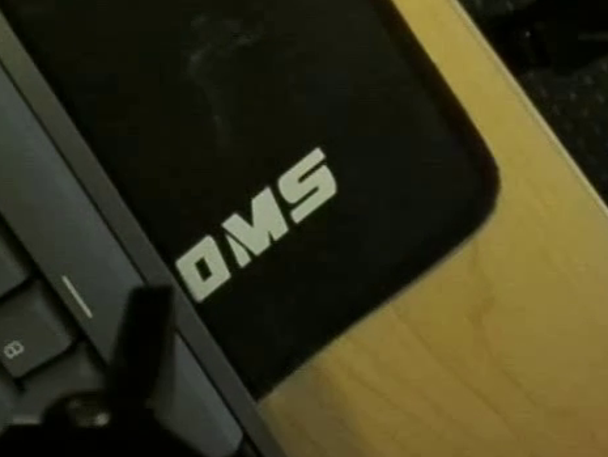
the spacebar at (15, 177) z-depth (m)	0.21
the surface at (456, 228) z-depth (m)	0.27
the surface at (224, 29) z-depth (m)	0.24
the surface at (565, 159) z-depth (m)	0.27
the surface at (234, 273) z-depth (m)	0.25
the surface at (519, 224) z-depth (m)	0.28
